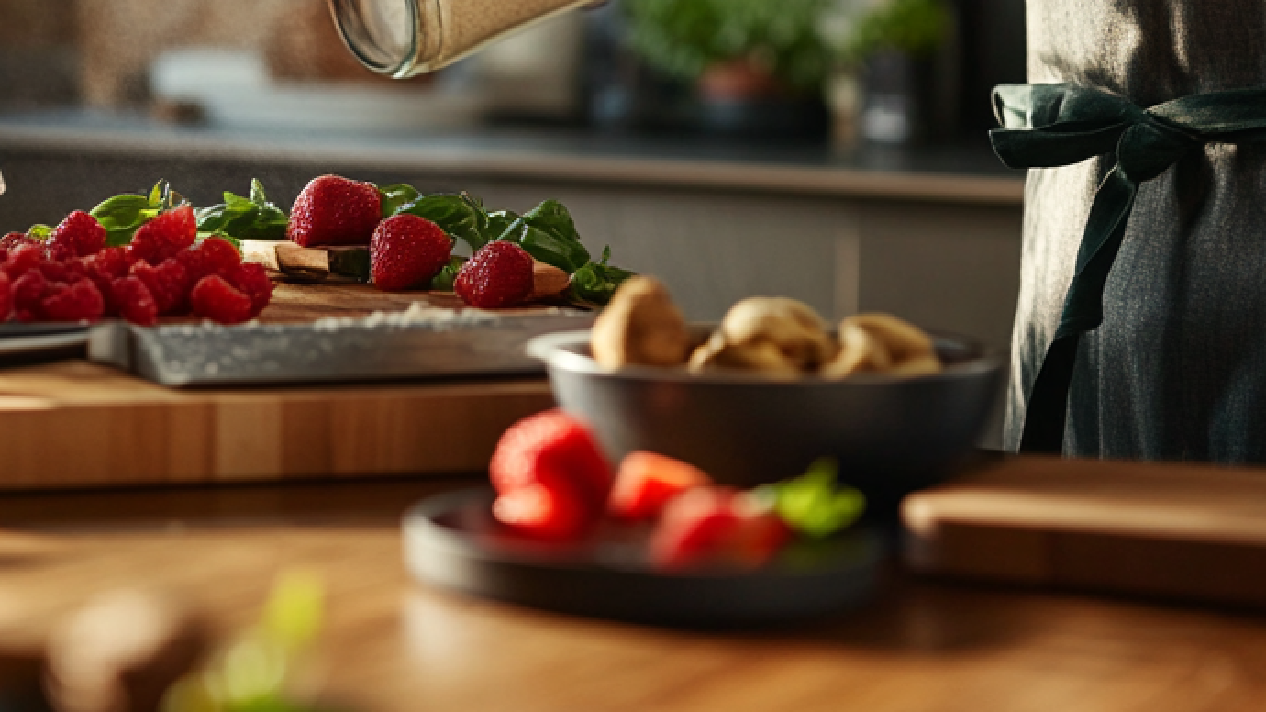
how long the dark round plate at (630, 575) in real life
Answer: about 0.5 feet
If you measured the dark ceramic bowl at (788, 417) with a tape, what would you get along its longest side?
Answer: about 0.5 feet
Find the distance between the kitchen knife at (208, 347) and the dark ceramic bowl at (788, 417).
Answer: about 0.8 feet
